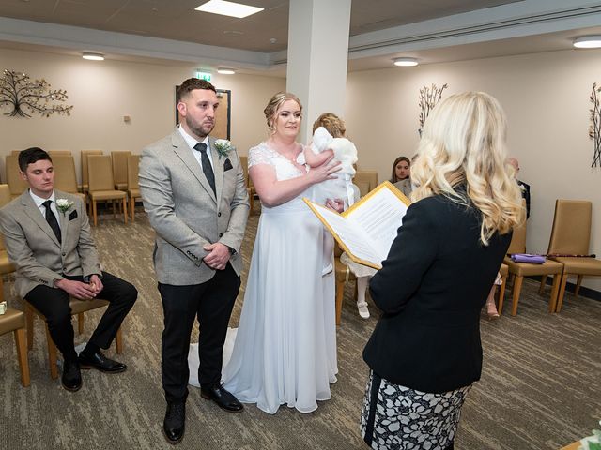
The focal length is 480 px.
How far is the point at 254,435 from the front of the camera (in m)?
2.59

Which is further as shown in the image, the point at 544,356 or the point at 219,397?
the point at 544,356

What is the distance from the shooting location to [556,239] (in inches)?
199

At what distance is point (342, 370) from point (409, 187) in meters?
2.58

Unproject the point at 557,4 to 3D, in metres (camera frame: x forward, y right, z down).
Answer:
(4.45, 2.39, -2.06)

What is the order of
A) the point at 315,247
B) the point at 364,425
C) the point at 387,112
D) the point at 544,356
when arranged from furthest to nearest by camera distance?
the point at 387,112 > the point at 544,356 > the point at 315,247 > the point at 364,425

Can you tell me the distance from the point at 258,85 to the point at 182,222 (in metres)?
9.06

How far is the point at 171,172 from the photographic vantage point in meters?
2.31

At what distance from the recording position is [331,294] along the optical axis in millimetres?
2939

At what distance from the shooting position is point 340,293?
4.13 m

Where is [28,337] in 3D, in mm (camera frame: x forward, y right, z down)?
(3404, -1940, 808)

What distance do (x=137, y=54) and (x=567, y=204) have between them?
269 inches

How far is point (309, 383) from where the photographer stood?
2738 millimetres

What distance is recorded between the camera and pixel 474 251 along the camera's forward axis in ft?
4.43

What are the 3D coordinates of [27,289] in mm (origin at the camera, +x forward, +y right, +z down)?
(2969, -1698, 400)

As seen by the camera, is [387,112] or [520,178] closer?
[520,178]

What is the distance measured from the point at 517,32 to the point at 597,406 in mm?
3664

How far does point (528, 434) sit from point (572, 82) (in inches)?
174

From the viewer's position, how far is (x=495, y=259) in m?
1.42

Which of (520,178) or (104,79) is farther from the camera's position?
(104,79)

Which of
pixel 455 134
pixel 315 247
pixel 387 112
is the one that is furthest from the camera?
pixel 387 112

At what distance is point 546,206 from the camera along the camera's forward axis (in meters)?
5.90

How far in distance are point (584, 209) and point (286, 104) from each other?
4.04 metres
